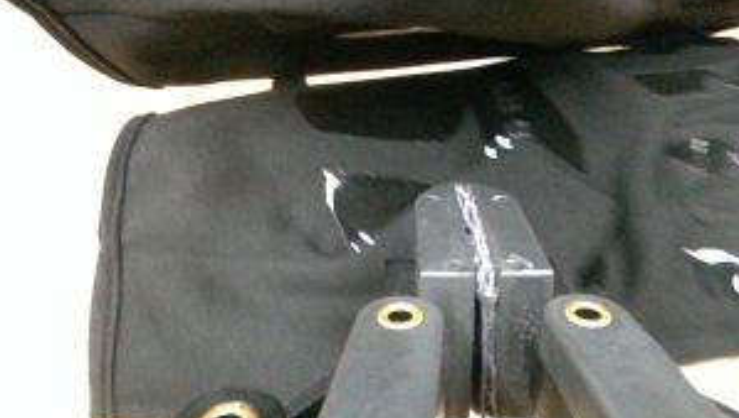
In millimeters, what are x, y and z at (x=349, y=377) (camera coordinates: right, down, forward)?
(-2, 18, 60)

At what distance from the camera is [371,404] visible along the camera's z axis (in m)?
0.056

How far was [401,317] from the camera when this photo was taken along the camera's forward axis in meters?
0.072

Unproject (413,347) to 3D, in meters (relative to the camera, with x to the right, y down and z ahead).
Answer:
(0.005, 0.017, 0.065)

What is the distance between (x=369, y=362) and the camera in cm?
6.2

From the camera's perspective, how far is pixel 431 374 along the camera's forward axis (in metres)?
0.060

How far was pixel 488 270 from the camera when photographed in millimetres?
79

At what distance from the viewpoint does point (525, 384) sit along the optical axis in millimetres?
78

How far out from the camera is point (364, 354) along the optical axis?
0.064 metres

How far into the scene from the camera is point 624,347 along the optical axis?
6.2 centimetres

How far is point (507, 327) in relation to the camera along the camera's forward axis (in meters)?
0.077

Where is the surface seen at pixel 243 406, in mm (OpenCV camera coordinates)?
(-14, 22, 61)
